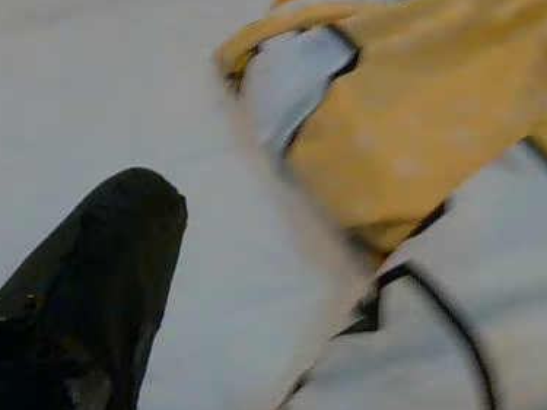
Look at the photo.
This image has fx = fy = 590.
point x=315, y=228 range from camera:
32 centimeters
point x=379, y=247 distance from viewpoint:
26 centimeters
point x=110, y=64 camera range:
50 centimeters
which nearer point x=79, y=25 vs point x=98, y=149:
point x=98, y=149
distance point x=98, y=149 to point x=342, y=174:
22 centimeters
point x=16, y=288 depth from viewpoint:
7 centimeters
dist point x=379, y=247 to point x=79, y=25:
43 centimeters
